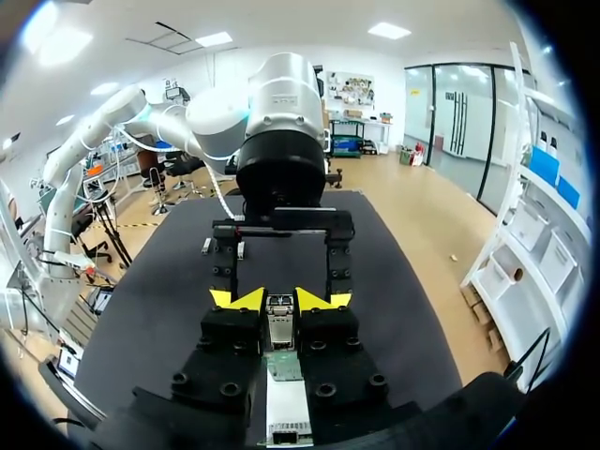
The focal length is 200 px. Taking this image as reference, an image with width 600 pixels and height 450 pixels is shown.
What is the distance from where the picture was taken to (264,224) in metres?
0.159

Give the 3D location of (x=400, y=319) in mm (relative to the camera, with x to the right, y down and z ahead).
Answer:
(191, 170, 265)

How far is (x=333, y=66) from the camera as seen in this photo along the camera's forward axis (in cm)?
298.5

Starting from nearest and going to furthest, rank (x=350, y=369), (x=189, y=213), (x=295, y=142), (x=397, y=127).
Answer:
1. (x=350, y=369)
2. (x=295, y=142)
3. (x=189, y=213)
4. (x=397, y=127)

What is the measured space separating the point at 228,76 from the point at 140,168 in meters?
2.440

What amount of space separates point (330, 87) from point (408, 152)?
6.597 ft

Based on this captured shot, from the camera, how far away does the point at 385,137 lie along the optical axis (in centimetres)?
382.5

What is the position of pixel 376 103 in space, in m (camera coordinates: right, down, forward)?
(1.910, -2.501, 3.446)

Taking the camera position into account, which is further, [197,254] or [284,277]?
[197,254]

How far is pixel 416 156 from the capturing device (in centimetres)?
322.4

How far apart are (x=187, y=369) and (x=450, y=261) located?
6.091ft

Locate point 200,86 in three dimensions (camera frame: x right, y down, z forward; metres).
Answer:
(-1.748, -2.638, 3.009)

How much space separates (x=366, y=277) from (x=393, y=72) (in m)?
4.799

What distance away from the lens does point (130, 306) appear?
0.951 feet

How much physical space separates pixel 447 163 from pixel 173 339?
4278 mm

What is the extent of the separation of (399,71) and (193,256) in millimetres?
5054

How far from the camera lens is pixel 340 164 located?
3.242 meters

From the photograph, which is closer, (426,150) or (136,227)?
(136,227)

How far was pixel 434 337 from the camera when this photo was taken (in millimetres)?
215

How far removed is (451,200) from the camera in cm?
206.8

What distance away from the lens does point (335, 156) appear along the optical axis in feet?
11.714

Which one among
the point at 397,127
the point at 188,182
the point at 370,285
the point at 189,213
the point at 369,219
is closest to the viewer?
the point at 370,285

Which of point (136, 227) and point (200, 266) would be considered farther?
point (136, 227)
